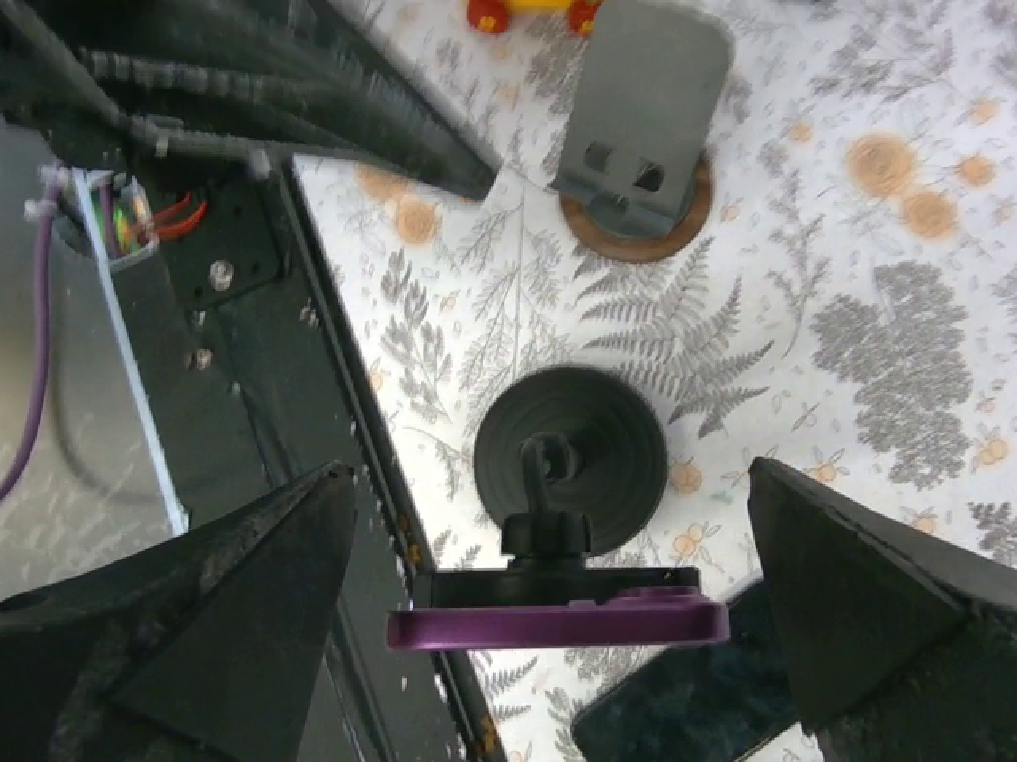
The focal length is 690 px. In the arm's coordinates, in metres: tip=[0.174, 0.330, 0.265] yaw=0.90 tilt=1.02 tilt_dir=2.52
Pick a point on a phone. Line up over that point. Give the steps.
Phone: pixel (699, 707)
Where the gripper would land: (594, 481)
Error right in the image ≈ 0.057 m
Error up in the image ≈ -0.125 m
Image right, in the arm's axes = (cos(yaw), sin(yaw)) = (cos(0.90), sin(0.90)) = (0.622, 0.783)
Image up, in the arm's axes = (-sin(yaw), cos(yaw)) = (-0.783, 0.622)
Move = error right × image right + error up × image up = 0.057 × (0.622, 0.783) + (-0.125) × (-0.783, 0.622) = (0.133, -0.033) m
Target = tip + move = (0.174, 0.330) + (0.133, -0.033) = (0.307, 0.297) m
Length of the move = √(0.133² + (-0.033)²) = 0.137 m
Lined up before the move (within 0.02 m)? 0.137 ≥ 0.02, so no
